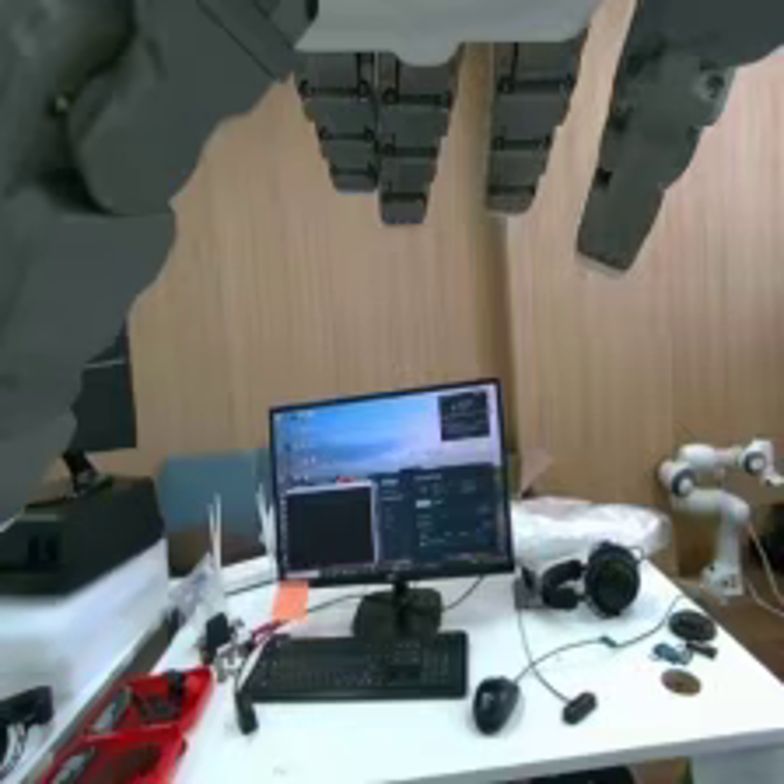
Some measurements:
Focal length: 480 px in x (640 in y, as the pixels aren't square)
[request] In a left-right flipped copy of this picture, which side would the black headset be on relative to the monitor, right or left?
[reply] Left
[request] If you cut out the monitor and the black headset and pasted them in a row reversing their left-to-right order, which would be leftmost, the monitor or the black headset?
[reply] The black headset
